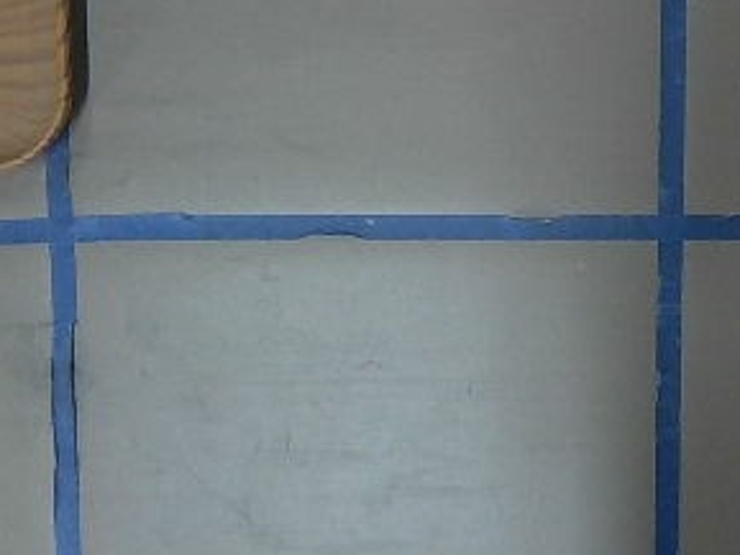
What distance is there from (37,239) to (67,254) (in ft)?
0.04

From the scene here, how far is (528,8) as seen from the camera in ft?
1.48

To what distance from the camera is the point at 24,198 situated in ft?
1.61

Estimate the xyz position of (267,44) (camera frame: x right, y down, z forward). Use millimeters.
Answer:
(-39, -91, 469)

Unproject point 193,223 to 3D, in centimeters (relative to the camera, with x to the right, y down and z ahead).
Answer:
(-6.9, -2.2, 48.2)

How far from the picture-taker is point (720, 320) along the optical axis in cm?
45.2

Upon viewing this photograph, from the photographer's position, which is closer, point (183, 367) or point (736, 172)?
point (736, 172)

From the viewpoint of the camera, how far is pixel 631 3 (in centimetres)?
44.5

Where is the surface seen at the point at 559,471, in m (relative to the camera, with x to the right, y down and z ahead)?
(0.075, 0.078, 0.469)

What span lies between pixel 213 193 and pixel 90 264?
0.06 metres

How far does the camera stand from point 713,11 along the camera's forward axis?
44.0 centimetres

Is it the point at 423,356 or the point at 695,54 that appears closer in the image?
the point at 695,54

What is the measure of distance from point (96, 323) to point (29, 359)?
31mm

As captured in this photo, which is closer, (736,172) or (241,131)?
(736,172)

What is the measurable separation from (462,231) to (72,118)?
0.16m

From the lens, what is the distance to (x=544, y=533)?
18.62 inches

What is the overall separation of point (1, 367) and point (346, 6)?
7.88 inches

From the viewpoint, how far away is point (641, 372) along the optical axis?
0.46 m

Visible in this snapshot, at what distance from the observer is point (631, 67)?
0.45m

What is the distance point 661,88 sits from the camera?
17.58 inches

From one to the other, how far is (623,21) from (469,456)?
18.2 cm
